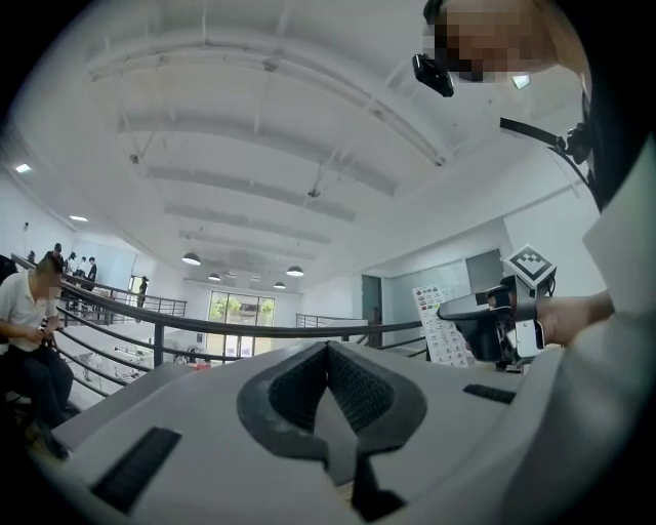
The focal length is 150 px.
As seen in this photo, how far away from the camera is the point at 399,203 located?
3.184 m

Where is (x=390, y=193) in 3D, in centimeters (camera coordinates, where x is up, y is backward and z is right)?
(162.4, -321.3, 139.3)

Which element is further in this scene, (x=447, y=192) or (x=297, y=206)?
(x=297, y=206)

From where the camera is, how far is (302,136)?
2.221 meters

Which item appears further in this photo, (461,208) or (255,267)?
(255,267)

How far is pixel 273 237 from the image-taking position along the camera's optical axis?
5.503 meters

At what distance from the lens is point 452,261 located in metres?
3.704

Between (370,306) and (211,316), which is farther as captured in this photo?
(211,316)

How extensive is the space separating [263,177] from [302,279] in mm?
5672

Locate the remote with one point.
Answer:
[441, 326]

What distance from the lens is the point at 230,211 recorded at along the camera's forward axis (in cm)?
426.7

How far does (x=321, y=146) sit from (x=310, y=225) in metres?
2.788

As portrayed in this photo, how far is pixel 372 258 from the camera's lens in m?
3.751

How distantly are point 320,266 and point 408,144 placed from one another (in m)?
5.158

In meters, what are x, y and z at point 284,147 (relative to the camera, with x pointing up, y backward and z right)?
(2.053, -2.279, -0.767)

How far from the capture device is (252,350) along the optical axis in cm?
749.5

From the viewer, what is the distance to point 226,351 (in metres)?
6.908

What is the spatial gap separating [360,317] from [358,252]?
203.1cm
